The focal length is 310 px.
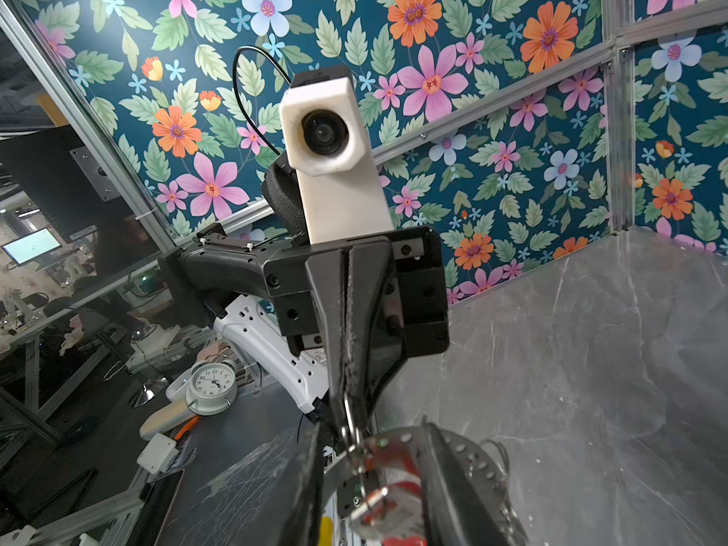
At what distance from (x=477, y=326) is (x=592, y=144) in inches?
19.49

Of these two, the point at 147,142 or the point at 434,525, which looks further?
the point at 147,142

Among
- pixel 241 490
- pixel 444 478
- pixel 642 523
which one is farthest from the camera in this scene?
pixel 241 490

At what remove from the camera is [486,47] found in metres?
0.608

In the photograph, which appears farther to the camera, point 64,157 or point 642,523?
point 64,157

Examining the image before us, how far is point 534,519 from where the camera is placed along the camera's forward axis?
38.5 cm

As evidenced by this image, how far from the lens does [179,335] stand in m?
1.210

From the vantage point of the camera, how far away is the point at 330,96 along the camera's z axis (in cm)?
12.8

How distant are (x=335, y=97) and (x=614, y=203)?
3.009 feet

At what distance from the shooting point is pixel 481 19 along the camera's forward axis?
588mm

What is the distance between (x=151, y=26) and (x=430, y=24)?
514 mm

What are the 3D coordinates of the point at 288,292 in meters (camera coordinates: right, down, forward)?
(-0.043, 0.010, 0.177)

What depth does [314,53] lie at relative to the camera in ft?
1.921

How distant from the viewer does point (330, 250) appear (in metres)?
0.166

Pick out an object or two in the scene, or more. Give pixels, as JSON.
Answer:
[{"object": "red-tagged key", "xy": [393, 510]}]

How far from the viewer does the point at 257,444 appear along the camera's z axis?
65.3cm

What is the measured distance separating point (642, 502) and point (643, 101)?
0.703 meters

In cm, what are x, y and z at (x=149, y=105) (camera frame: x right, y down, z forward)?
(-41.2, -30.2, 58.9)
